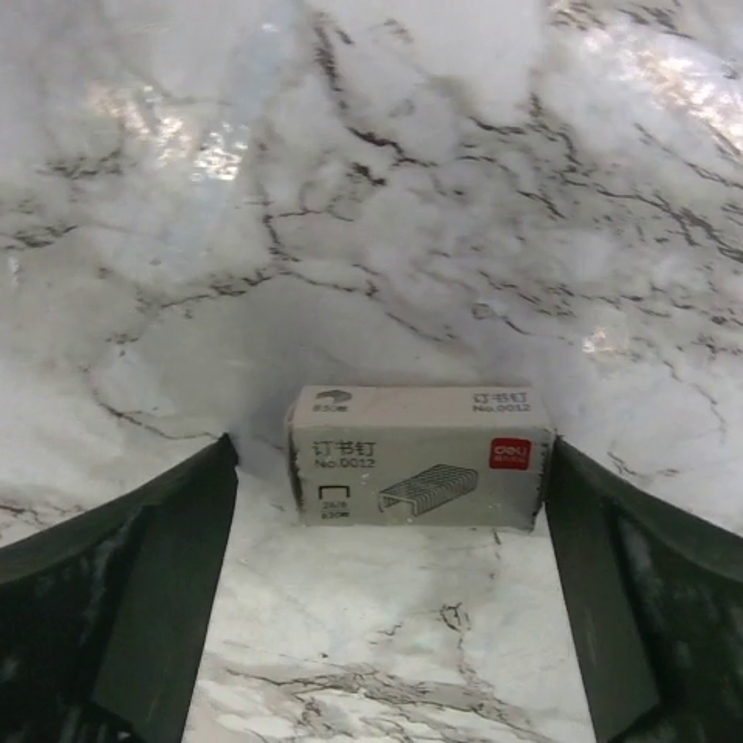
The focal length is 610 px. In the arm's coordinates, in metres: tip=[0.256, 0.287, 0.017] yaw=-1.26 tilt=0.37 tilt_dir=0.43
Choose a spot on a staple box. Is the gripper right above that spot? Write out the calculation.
Staple box: pixel (380, 455)
Spot straight below the gripper: (388, 455)
Offset right in the image ≈ 0.000 m
Offset up in the image ≈ 0.010 m
Image right, in the arm's axes = (cos(yaw), sin(yaw)) = (cos(-1.26), sin(-1.26)) = (0.306, -0.952)
Image up, in the arm's axes = (-sin(yaw), cos(yaw)) = (0.952, 0.306)
Move = offset right × image right + offset up × image up = 0.000 × (0.306, -0.952) + 0.010 × (0.952, 0.306) = (0.010, 0.003) m
Goal = tip + move = (0.256, 0.287) + (0.010, 0.003) = (0.266, 0.290) m
Distance to move = √(0.010² + 0.003²) = 0.010 m
Lined up (within 0.02 m)? 0.010 < 0.02, so yes
